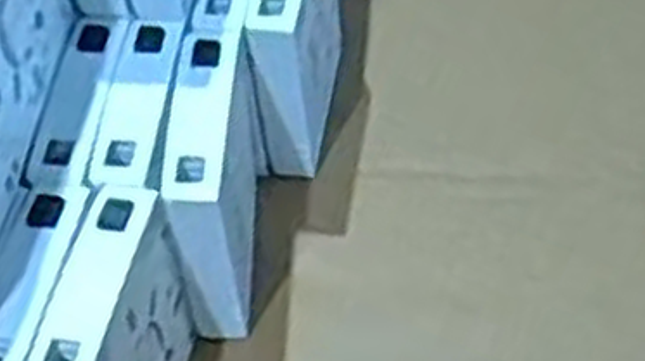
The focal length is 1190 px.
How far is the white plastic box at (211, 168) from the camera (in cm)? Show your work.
Opposite edges: (220, 33), (203, 338)
Real span ≈ 12.0 cm
Span in the image = √((220 - 203)² + (338 - 33)²) = 305 px
Depth = focal length · real span / span in the image = 1190 · 12.0 / 305 = 46.8 cm
